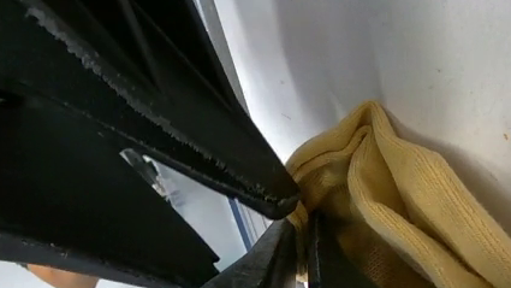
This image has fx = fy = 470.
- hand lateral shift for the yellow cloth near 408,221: Right by 25 mm.
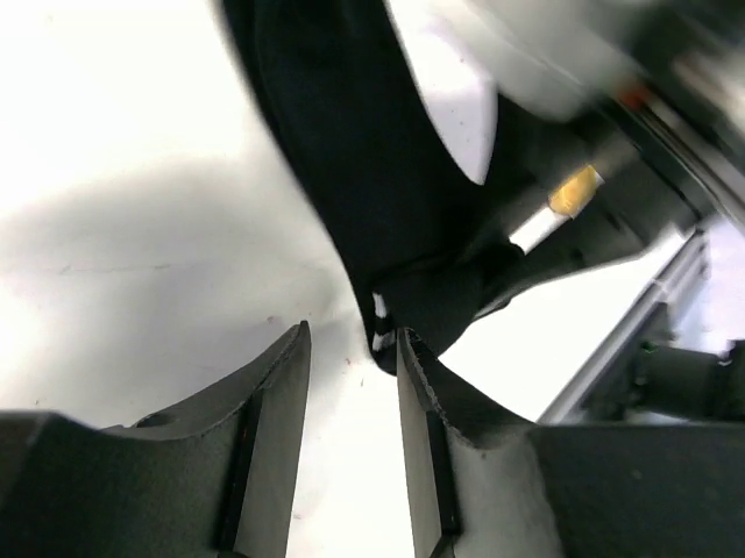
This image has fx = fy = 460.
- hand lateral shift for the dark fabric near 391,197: Right by 14 mm.
